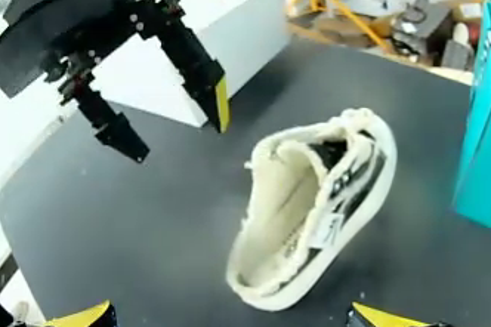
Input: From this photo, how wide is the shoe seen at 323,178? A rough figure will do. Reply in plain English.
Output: Width-wise, the shoe seen at 323,178 comes in at 12 centimeters.
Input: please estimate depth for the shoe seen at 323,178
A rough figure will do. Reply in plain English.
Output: The estimated depth of the shoe seen at 323,178 from the camera is 25 centimeters.
